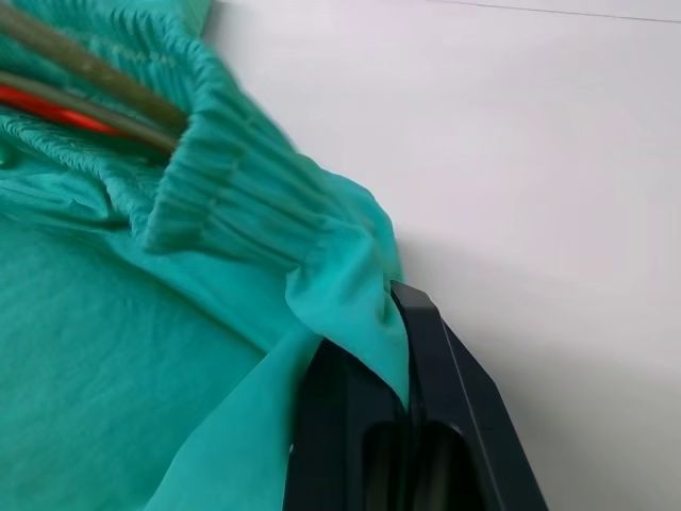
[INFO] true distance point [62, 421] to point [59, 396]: 0.5 cm
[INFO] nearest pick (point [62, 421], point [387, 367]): Point [387, 367]
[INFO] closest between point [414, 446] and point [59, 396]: Point [414, 446]
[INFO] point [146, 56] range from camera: 7.2 cm
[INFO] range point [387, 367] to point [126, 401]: 6.1 cm
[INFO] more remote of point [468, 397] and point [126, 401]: Point [126, 401]
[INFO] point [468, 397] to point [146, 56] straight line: 7.7 cm
